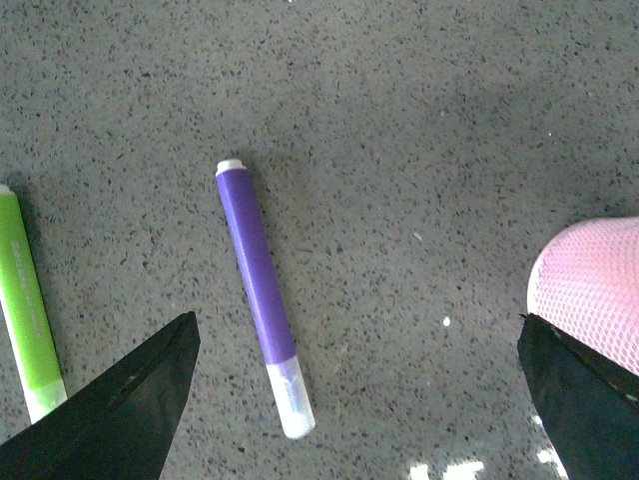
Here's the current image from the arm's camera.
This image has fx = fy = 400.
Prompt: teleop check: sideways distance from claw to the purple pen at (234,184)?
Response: Left 1.9 inches.

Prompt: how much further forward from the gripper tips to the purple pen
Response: 3.8 inches.

